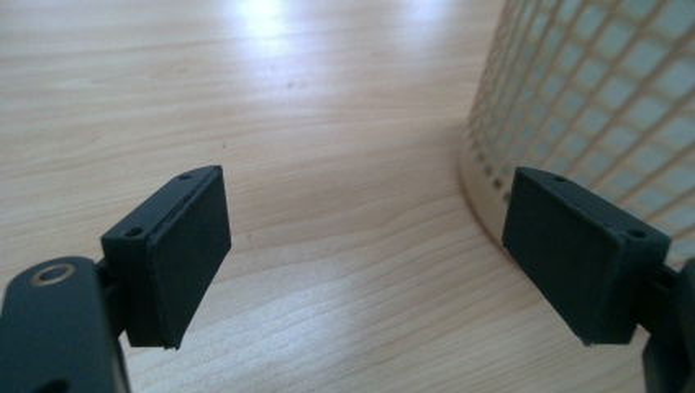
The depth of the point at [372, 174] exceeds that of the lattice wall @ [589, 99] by 10.0 cm.
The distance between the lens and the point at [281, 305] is 17.5 cm.
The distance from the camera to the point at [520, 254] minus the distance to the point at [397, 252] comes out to -10.1 cm.
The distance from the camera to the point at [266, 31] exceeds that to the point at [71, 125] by 9.1 cm.
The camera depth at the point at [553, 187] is 8.8 cm.
